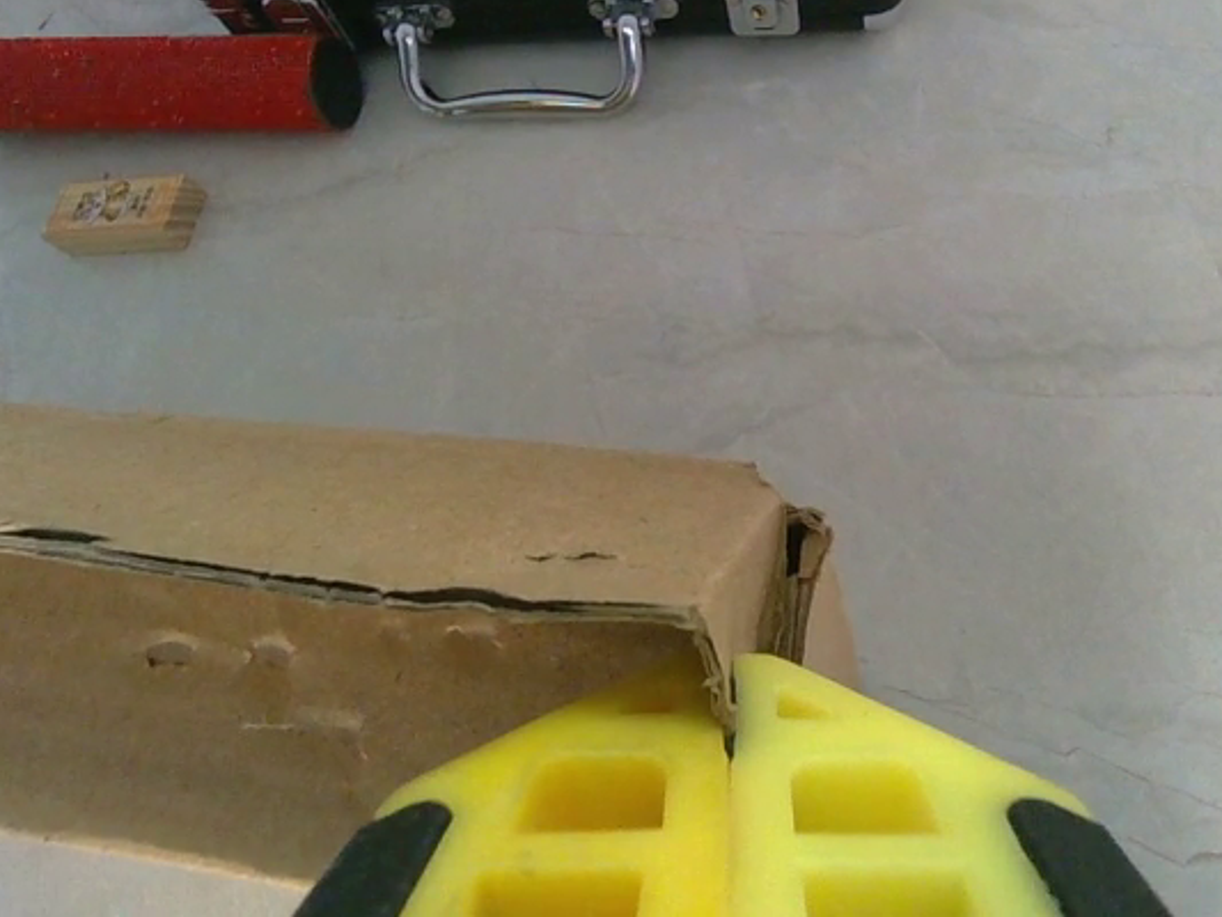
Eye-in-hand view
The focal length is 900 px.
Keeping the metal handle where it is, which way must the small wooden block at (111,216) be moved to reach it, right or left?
right
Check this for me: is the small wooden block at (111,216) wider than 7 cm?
no
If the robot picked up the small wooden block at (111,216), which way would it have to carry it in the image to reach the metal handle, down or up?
up
